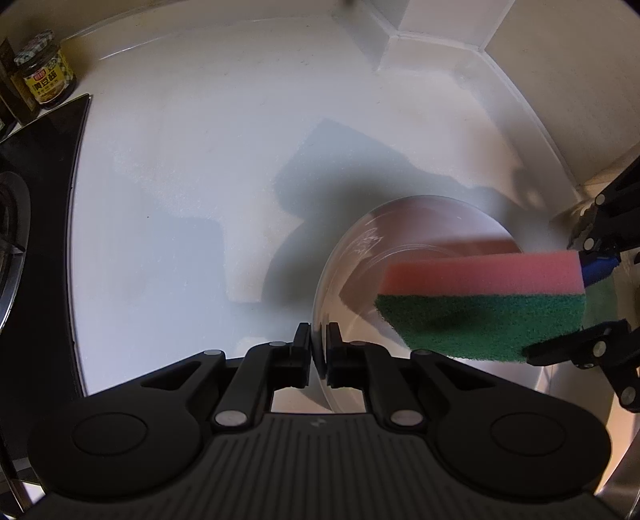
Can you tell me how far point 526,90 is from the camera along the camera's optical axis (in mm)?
263

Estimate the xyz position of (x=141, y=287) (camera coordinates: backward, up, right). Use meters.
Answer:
(-0.191, -0.018, -0.133)

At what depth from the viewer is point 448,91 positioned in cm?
30.3

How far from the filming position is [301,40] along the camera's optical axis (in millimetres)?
287

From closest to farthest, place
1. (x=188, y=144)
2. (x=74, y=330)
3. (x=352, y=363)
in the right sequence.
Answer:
1. (x=352, y=363)
2. (x=74, y=330)
3. (x=188, y=144)

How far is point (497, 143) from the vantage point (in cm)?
29.4

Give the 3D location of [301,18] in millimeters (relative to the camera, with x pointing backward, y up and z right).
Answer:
(-302, 330, -26)

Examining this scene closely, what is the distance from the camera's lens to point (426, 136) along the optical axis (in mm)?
273

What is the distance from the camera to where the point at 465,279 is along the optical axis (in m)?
0.140

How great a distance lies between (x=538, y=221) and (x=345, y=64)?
287 mm

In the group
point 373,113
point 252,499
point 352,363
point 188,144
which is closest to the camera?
point 252,499

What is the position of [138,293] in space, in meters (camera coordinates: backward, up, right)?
(-0.190, -0.023, -0.135)

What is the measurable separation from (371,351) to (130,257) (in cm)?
19.4

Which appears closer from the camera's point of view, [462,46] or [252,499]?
[252,499]

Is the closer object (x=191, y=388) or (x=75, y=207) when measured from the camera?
(x=191, y=388)

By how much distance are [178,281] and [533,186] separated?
39.2 cm

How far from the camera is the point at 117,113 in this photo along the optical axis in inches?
8.91

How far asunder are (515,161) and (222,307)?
360 mm

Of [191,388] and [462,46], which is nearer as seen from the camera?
[191,388]

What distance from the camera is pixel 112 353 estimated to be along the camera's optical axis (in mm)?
173

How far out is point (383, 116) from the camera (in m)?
0.270

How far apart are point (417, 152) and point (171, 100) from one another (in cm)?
25.2

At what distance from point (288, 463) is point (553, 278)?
132 mm
